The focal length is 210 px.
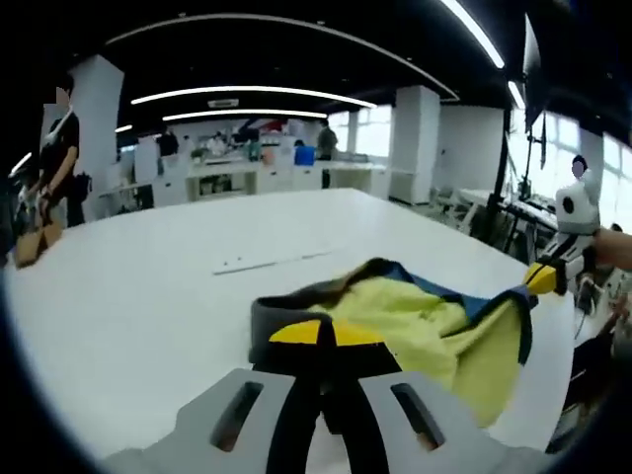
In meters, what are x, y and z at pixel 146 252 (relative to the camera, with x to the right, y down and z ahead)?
(-0.470, 0.051, 0.403)

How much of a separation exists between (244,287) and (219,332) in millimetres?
105

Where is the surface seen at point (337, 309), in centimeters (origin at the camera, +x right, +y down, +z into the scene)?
(1.8, 11.3, 29.6)

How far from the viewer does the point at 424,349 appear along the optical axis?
0.193 meters

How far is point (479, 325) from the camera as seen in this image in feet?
0.724

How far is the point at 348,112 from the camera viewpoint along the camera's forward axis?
5.294m

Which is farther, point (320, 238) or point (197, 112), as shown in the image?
point (197, 112)

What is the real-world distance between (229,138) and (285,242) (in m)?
5.688

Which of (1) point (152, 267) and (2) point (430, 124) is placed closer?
(1) point (152, 267)

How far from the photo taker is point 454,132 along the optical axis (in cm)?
347.4

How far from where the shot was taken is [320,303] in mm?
301

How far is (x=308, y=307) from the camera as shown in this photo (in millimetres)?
294

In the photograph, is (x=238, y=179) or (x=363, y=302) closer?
(x=363, y=302)

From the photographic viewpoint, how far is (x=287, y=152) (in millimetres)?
2292

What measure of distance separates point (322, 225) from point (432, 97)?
14.146 feet

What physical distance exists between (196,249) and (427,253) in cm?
57.1

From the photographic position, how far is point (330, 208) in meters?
0.780
